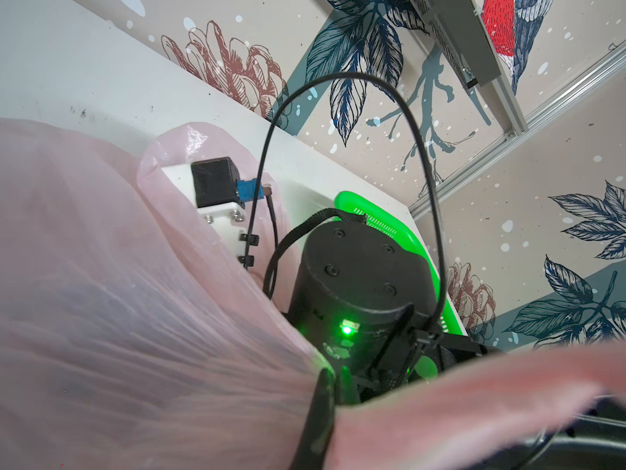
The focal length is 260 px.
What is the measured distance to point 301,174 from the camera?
586 mm

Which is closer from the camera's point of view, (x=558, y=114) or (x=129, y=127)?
(x=129, y=127)

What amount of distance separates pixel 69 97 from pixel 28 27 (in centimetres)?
10.4

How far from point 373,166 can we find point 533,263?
0.51 m

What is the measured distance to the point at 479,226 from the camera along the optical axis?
0.82 metres

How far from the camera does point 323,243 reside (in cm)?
13.3

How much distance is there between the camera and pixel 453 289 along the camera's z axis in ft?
2.77

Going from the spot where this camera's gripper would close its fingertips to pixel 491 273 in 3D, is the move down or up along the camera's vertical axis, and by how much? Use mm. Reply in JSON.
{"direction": "down", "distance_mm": 59}

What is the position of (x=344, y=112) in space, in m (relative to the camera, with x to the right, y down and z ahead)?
(0.080, -0.289, 0.657)

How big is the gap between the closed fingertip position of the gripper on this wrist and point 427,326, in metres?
0.05

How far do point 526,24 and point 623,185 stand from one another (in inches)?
16.63

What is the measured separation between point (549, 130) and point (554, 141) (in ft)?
0.14

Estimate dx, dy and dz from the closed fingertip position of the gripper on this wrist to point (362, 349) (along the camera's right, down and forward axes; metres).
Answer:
(0.017, 0.001, 0.029)

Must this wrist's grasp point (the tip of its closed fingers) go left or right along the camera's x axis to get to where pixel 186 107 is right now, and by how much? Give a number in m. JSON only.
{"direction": "left", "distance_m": 0.215}

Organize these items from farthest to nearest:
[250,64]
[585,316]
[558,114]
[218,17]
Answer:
[558,114] > [585,316] > [250,64] > [218,17]

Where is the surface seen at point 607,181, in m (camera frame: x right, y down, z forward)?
(0.728, -0.123, 0.594)

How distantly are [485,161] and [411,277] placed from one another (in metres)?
0.91

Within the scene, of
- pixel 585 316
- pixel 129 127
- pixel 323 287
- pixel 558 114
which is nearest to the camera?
pixel 323 287

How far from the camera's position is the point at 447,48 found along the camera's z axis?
1.398ft

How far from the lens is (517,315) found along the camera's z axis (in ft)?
2.26

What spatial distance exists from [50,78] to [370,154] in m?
0.66

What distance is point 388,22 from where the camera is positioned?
0.52 m

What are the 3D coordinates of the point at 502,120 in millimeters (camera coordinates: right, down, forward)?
(569, -319, 740)

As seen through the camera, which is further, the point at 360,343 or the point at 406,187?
the point at 406,187

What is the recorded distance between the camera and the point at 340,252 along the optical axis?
0.431 ft

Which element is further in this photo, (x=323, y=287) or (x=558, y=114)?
(x=558, y=114)

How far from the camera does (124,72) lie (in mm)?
404
